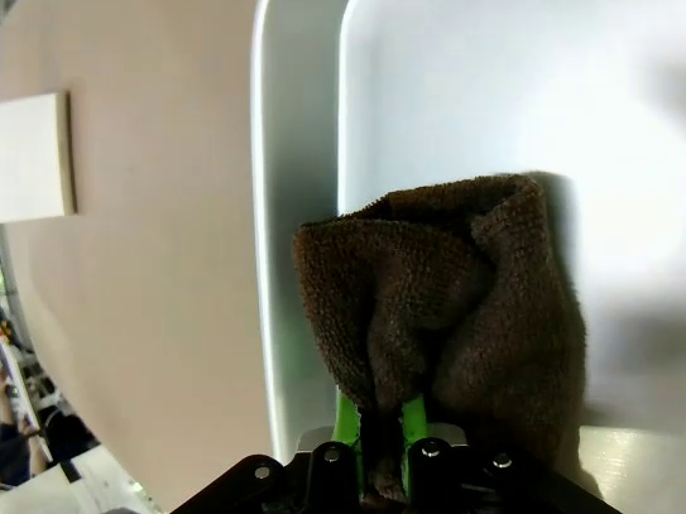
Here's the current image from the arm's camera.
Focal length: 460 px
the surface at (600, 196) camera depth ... 0.107 m
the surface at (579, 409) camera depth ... 0.122 m
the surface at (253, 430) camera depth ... 0.244 m
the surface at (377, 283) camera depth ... 0.121 m
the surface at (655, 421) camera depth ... 0.107 m
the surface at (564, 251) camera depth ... 0.116 m
